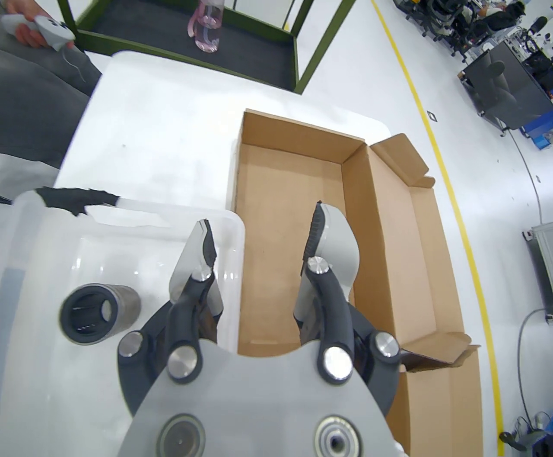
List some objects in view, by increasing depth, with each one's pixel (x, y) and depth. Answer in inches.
1. metal cylinder: [93, 313]; 7.6 in
2. cardboard box: [405, 284]; 12.0 in
3. pink water bottle: [205, 24]; 23.7 in
4. green metal cart: [250, 48]; 28.5 in
5. black office chair: [417, 12]; 114.6 in
6. black office chair: [466, 36]; 116.0 in

